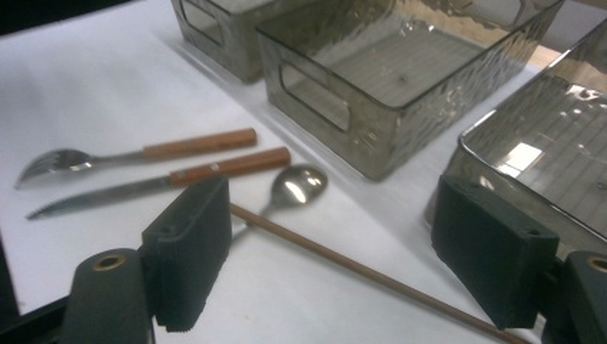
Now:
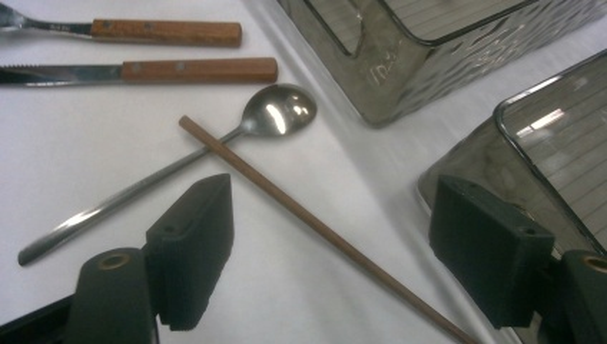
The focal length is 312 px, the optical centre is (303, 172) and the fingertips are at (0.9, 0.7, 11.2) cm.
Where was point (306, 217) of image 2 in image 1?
[341, 260]
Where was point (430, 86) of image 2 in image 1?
[409, 141]
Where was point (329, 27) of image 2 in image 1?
[323, 116]
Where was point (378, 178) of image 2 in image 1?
[391, 220]
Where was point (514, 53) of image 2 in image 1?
[465, 106]
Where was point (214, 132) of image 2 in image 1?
[250, 210]
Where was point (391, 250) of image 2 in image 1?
[419, 274]
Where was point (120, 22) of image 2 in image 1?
[163, 144]
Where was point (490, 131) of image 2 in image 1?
[461, 155]
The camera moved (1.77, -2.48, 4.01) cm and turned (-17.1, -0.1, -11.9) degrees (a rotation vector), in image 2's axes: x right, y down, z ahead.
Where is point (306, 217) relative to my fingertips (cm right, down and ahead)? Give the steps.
Match in image 1: (341, 260)
Lens distortion: small
Corrected for the turn = (341, 260) rotated by (17.1, 0.1, 11.9) degrees = (331, 171)
Disparity in y = 171 − 217 = -46 px
Pixels from centre = 171 − 172 = -1 px
Depth = (focal length × move down − pixels from centre × move ahead) / disparity = (312 × (-2.48) − (-1) × 4.01) / (-46) = (-773.76 − (-4.01)) / (-46) = -769.75 / (-46) = 16.7 cm
Right of the camera = (x − centre x) × depth / focal length = (306 − 303) × 16.7 / 312 = 0.2 cm
Down from the camera = (y − centre y) × depth / focal length = (217 − 172) × 16.7 / 312 = 2.4 cm
Offset = (right, down, depth) − fingertips = (0.2, 2.4, 16.7) − (0.9, 0.7, 11.2) = (-0.7, 1.7, 5.5) cm
Would closing now pinch that exact spot? no
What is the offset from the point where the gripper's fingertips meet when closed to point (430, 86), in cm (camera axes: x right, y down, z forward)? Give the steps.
Match in image 1: (409, 141)
Lens distortion: small
Corrected for the turn = (409, 141) rotated by (17.1, 0.1, 11.9) degrees = (431, 67)
Disparity in y = 67 − 86 = -19 px
Pixels from centre = 67 − 172 = -105 px
Depth = (focal length × move down − pixels from centre × move ahead) / disparity = (312 × (-2.48) − (-105) × 4.01) / (-19) = (-773.76 − (-421.05)) / (-19) = -352.71 / (-19) = 18.6 cm
Right of the camera = (x − centre x) × depth / focal length = (430 − 303) × 18.6 / 312 = 7.6 cm
Down from the camera = (y − centre y) × depth / focal length = (86 − 172) × 18.6 / 312 = -5.1 cm
Offset = (right, down, depth) − fingertips = (7.6, -5.1, 18.6) − (0.9, 0.7, 11.2) = (6.7, -5.8, 7.4) cm
Would closing now pinch that exact spot? no
